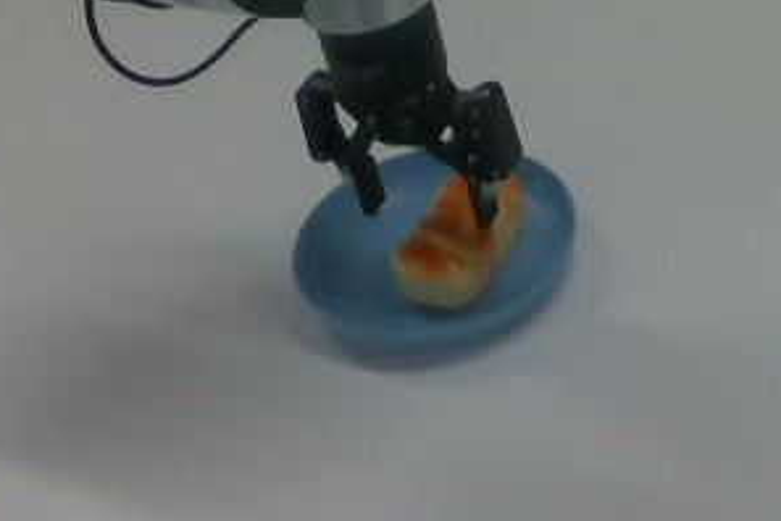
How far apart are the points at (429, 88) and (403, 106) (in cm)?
2.7
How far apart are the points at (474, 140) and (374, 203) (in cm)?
10.2
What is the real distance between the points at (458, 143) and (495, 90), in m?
0.046
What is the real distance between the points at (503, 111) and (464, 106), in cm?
2.6
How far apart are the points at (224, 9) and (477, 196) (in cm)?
24.8
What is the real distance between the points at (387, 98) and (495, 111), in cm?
6.9
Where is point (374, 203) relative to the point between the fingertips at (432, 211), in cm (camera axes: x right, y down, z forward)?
-4.1, -0.4, 1.4
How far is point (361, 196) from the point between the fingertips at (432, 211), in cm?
4.9
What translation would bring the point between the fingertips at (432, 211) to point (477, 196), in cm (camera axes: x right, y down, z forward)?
3.2, -1.5, -4.1
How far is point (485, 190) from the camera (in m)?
1.035
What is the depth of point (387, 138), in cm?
103.6
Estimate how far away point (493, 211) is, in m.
1.043
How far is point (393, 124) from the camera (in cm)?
102.7
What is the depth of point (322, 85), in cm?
104.6
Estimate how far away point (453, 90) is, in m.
1.011
